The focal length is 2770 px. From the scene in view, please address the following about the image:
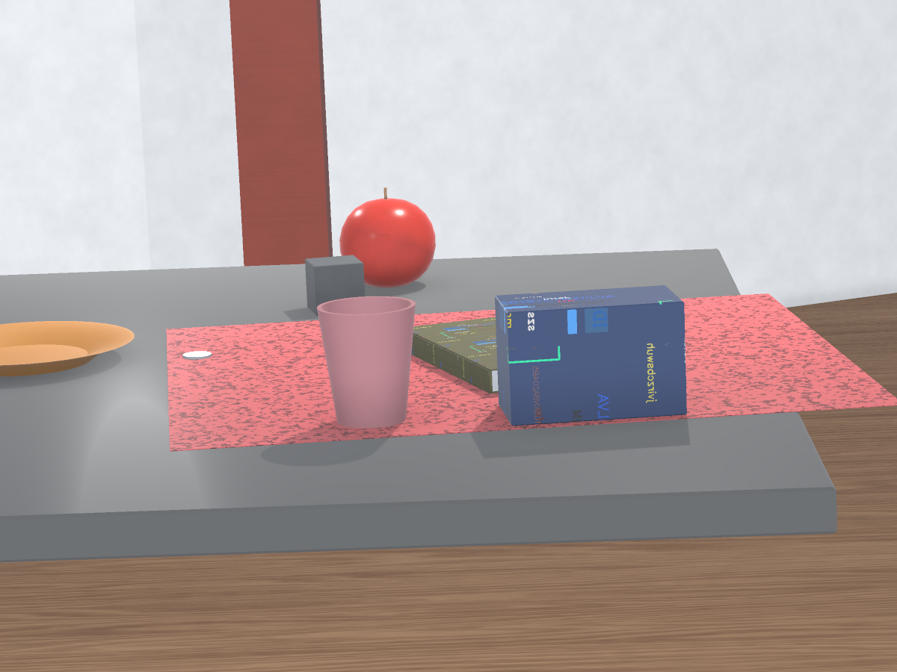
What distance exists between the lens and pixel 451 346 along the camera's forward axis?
6.748 feet

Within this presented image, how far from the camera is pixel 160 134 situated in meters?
4.819

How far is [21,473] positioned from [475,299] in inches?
24.64

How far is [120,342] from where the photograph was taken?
84.42 inches

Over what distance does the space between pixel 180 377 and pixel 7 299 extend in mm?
403

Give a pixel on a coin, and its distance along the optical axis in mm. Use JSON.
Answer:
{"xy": [196, 355], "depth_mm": 2142}

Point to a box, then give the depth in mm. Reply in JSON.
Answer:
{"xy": [590, 355], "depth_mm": 1870}

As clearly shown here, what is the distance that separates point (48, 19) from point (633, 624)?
178.4 cm

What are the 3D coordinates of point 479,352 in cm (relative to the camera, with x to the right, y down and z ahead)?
(2.3, 1.2, 203.4)

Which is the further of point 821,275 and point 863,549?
point 821,275

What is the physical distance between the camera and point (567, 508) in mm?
1689

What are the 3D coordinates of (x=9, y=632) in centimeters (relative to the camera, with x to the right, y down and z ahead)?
(-55.9, 37.8, 352.6)

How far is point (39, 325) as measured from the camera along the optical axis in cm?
222.6

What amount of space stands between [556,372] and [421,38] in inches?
125.41

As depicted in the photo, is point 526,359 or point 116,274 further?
point 116,274

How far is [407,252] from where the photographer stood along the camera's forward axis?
2.370 metres

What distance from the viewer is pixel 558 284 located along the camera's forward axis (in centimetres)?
238.9

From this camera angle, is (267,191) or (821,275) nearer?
(267,191)

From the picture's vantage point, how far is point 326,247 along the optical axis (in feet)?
13.657
